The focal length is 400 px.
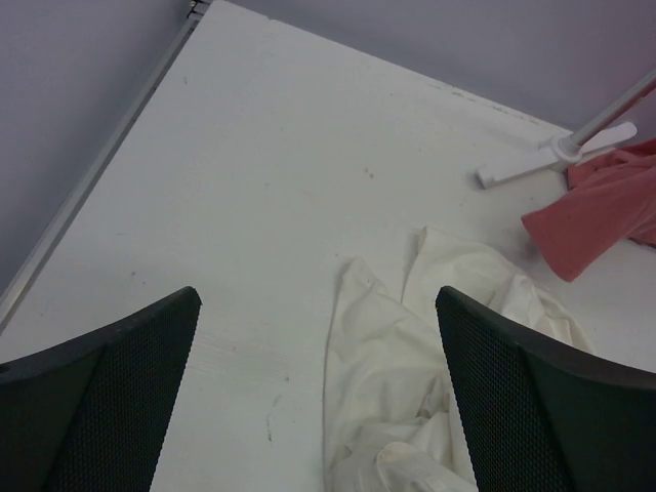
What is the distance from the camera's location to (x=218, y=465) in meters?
0.36

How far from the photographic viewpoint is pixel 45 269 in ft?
1.30

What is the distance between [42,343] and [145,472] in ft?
1.13

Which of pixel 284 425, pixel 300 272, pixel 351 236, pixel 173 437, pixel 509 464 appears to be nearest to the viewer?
pixel 509 464

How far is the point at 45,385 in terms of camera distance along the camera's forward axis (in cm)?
6.9

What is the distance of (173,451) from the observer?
1.159 ft

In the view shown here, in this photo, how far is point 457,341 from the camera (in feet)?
0.41

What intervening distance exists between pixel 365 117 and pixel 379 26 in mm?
175

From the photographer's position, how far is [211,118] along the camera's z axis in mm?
524

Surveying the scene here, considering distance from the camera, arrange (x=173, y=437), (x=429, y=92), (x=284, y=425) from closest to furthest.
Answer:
(x=173, y=437)
(x=284, y=425)
(x=429, y=92)

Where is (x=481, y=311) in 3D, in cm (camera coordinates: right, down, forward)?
(4.3, 1.8, 11.7)

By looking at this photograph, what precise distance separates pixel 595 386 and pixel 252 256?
0.41m

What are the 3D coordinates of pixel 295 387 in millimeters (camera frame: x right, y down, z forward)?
(-39, 140, 402)

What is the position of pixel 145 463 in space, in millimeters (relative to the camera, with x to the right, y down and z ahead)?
(-49, 56, 103)

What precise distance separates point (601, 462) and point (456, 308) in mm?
64

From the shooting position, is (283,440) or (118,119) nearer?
(283,440)

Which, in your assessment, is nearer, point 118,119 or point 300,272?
point 300,272

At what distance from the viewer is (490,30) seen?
61.0 centimetres

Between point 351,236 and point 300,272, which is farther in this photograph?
point 351,236

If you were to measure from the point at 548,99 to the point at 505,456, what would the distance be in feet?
2.46

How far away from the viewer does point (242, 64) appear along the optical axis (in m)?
0.58

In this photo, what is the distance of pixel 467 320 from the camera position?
0.12 meters

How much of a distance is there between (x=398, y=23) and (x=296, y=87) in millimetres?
205
